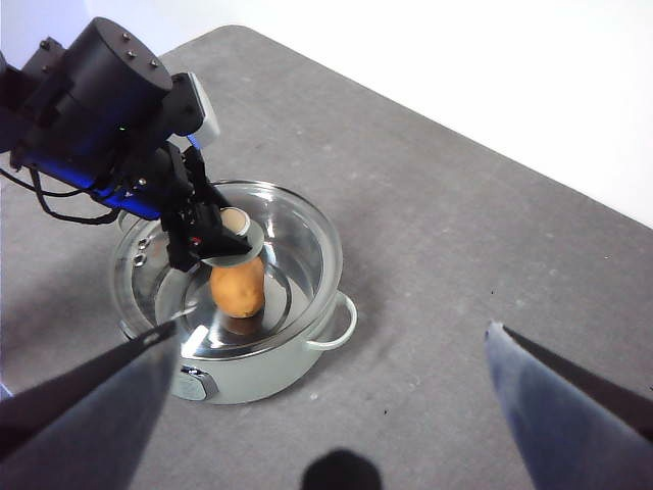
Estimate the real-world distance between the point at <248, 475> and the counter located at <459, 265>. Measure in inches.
15.8 inches.
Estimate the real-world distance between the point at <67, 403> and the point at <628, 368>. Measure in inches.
27.2 inches.
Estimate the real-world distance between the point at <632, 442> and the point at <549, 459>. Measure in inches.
1.1 inches.
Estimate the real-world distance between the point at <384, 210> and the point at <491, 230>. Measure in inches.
6.8 inches.
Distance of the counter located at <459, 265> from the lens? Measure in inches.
27.1 inches.
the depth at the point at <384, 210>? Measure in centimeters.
74.2 centimeters.
